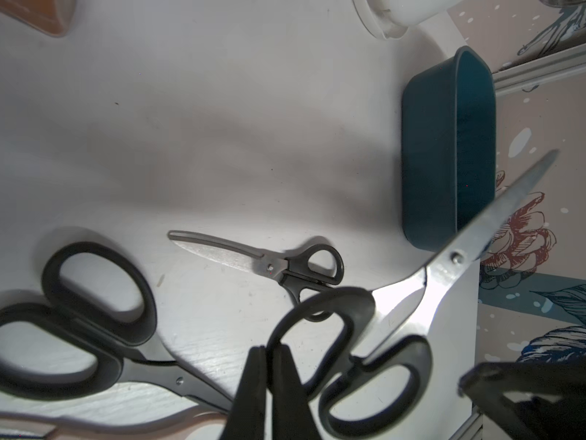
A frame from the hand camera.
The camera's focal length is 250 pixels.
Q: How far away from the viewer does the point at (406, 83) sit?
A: 35.6 cm
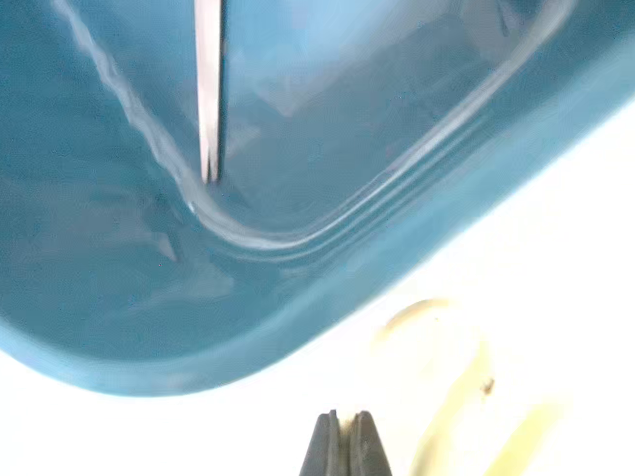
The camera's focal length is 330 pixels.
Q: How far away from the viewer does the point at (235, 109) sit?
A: 10.9 cm
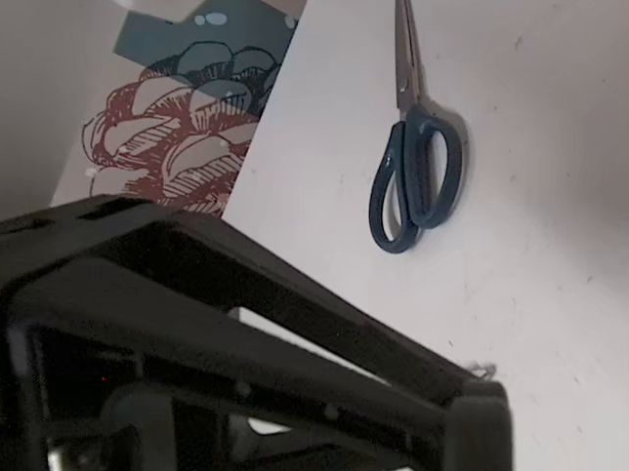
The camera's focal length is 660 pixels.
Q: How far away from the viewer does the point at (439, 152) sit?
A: 31.8 cm
